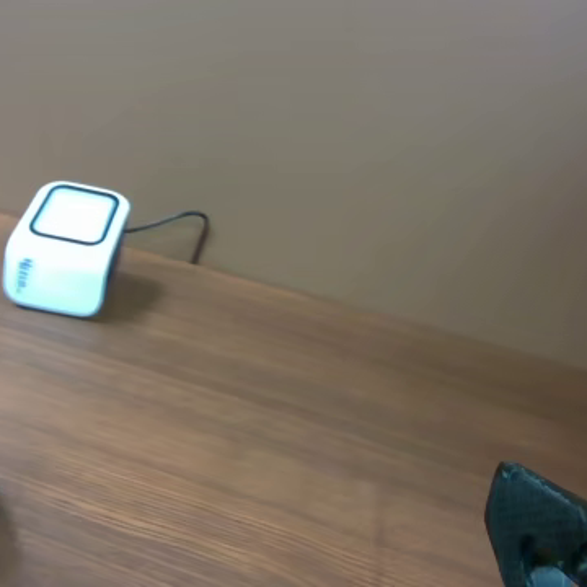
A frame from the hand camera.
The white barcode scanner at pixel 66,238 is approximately 9.3 cm in width.
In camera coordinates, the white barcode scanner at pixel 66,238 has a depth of 47.2 cm.
